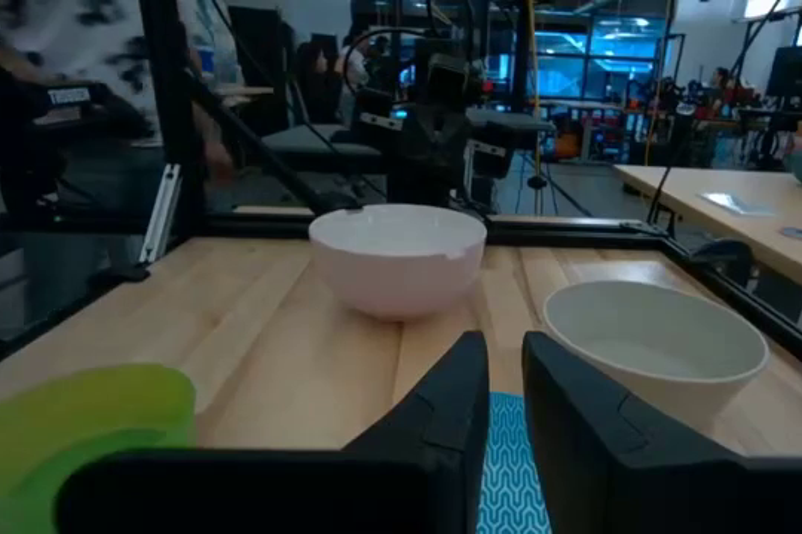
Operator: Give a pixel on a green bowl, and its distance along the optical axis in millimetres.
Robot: (70, 432), 316 mm
